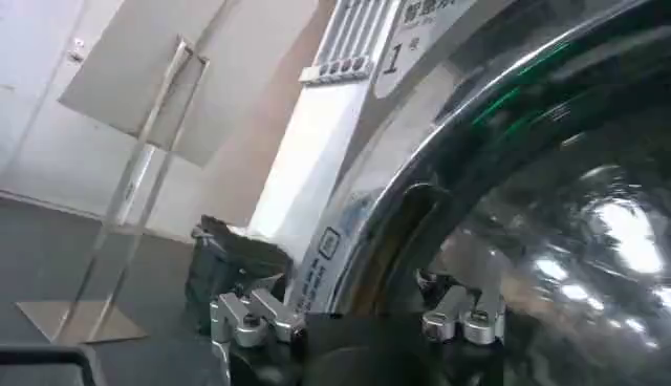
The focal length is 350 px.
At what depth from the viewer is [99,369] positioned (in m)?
0.602

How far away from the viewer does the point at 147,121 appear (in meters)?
1.326

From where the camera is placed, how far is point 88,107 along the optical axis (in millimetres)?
1192

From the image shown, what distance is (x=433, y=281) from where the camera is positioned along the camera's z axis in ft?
0.549

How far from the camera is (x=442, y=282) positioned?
0.166m

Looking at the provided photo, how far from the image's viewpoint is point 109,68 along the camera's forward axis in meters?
1.206

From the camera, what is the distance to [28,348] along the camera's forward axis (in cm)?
59.0
